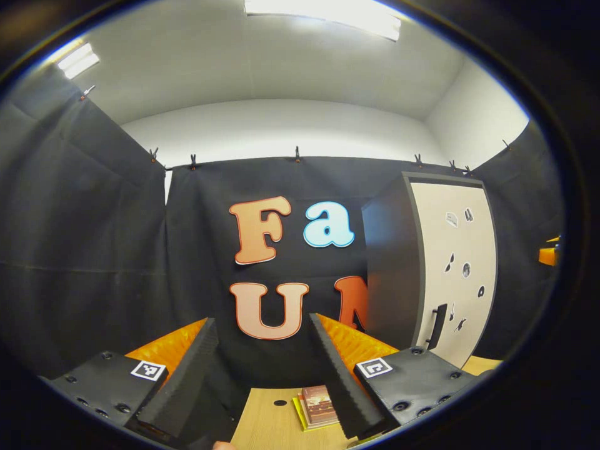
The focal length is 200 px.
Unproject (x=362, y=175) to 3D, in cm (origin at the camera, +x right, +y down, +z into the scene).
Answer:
(34.2, -29.7, 101.2)

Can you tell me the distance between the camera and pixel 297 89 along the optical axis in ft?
4.968

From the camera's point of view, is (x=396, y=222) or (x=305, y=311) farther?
(x=305, y=311)

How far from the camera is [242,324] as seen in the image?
758 millimetres

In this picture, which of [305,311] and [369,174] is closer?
[305,311]

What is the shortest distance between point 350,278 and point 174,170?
1.088m

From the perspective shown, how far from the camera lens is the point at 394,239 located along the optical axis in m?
0.535

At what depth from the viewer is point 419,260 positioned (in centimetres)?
41.1

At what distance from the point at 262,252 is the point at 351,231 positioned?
0.416 metres

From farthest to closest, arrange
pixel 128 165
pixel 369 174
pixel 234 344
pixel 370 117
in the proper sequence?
1. pixel 370 117
2. pixel 369 174
3. pixel 234 344
4. pixel 128 165

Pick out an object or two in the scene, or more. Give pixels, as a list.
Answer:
- wooden table (267, 425)
- cabinet (449, 262)

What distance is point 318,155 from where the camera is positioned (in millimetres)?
1060

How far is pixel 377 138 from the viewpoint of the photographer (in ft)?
5.000

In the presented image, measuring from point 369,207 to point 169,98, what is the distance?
215.5cm

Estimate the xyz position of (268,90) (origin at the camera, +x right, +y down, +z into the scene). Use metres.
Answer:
(-0.223, -1.472, 1.511)

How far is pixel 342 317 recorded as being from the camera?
0.768m

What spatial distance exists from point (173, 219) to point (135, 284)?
16.66 inches

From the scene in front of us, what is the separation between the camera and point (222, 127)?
138.6 cm
